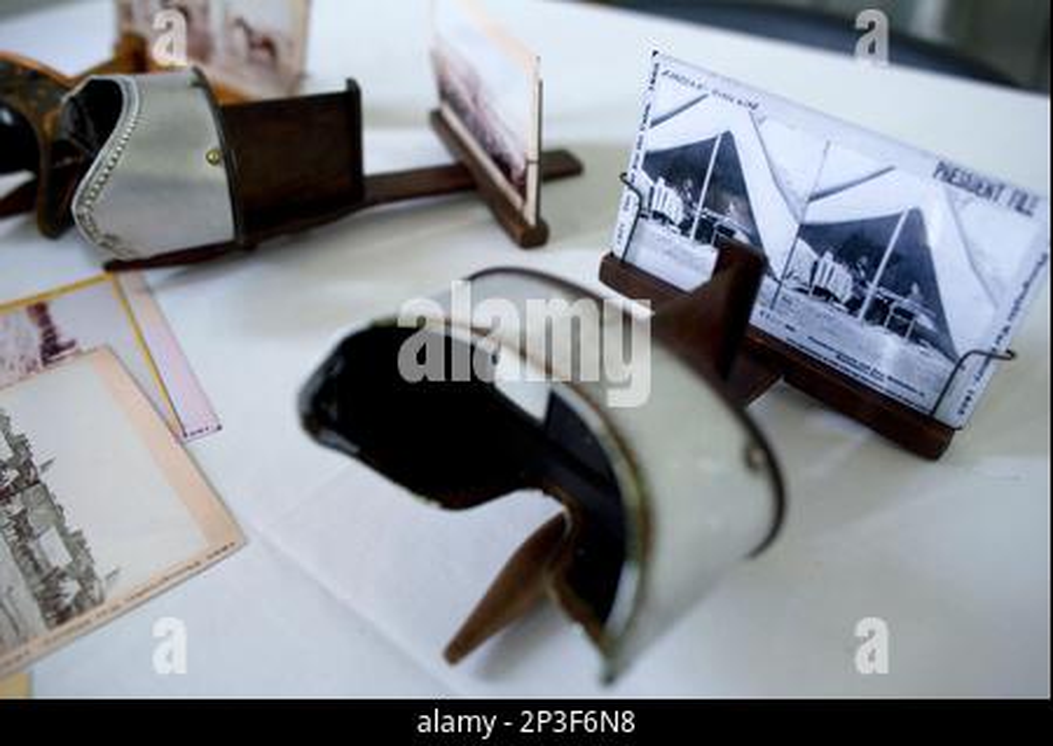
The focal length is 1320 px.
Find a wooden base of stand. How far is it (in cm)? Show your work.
Location: (796, 373)
Endpoints: (600, 274), (946, 447)
Span in pixels = √((946 - 600)² + (447 - 274)²) = 387 px
True span ≈ 14.8 cm
Depth = focal length × true span / span in pixels = 1320 × 14.8 / 387 = 50.5 cm
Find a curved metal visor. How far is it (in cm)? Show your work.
Location: (560, 445)
Endpoints: (349, 337), (752, 553)
Span in pixels = √((752 - 349)² + (553 - 337)²) = 457 px
True span ≈ 14.7 cm
Depth = focal length × true span / span in pixels = 1320 × 14.7 / 457 = 42.5 cm
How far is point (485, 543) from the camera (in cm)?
46.8
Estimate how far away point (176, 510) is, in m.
0.475
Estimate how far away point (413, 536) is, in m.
0.470
